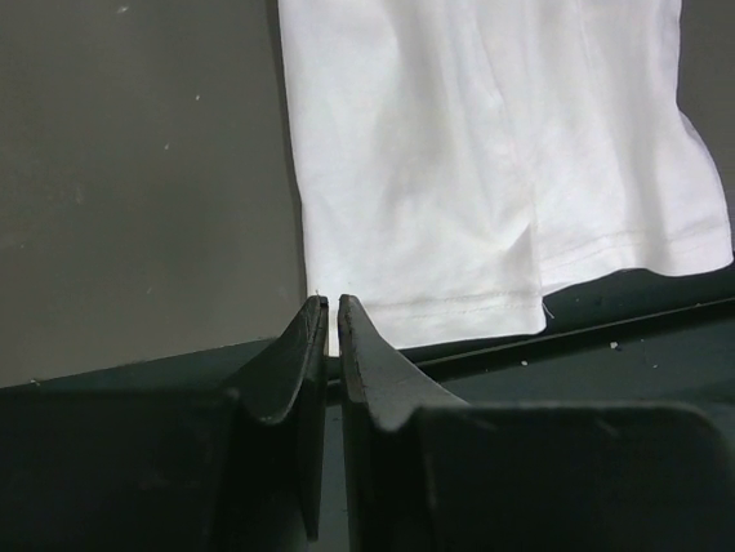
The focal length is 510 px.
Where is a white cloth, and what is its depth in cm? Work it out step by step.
Position in the image: (498, 152)
Edges: (293, 145), (674, 103)
Size in pixels = sqrt((674 - 293)^2 + (145 - 103)^2) = 383 px
True size ≈ 15.9 cm
Distance = focal length * true size / size in pixels = 510 * 15.9 / 383 = 21.2 cm
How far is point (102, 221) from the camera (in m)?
0.20
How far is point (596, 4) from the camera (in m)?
0.21
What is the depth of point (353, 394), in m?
0.08
